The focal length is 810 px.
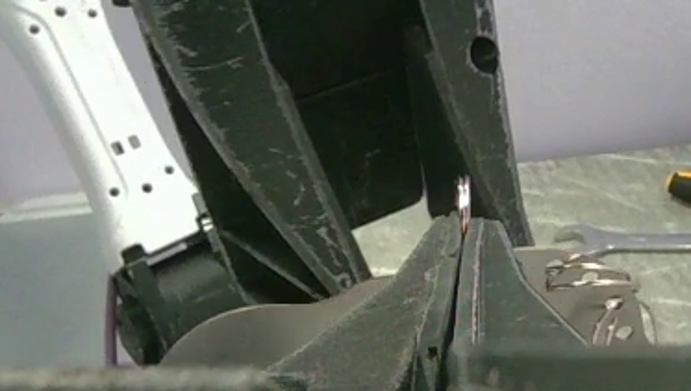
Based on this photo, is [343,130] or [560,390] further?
[343,130]

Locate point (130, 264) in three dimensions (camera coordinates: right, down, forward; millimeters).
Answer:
(-121, 39, 505)

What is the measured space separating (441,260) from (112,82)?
442mm

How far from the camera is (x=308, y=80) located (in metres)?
0.205

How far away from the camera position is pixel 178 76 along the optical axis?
0.175 metres

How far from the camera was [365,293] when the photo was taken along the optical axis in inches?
6.67

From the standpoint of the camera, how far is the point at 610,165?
812mm

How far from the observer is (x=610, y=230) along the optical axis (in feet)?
2.362

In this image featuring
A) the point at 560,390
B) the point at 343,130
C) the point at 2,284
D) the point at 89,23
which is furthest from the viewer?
the point at 2,284

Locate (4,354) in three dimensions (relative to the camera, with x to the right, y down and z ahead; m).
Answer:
(-0.254, 0.120, 0.684)

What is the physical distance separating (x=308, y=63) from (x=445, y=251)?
92 millimetres

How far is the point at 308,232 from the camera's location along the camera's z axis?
18.1 centimetres

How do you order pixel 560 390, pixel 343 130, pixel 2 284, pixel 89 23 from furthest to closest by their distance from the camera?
pixel 2 284
pixel 89 23
pixel 343 130
pixel 560 390

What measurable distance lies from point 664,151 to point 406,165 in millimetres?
678

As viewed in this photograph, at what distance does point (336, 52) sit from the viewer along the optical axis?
203 mm

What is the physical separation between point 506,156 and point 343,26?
5.2 centimetres

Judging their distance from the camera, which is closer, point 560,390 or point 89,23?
point 560,390

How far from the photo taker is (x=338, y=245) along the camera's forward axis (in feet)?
0.598

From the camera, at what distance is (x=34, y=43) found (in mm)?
513

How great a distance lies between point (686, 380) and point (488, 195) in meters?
0.157

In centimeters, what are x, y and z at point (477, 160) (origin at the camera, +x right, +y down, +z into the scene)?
(3.1, -0.8, 18.7)

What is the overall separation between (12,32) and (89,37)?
0.043 m

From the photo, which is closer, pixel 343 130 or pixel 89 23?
pixel 343 130
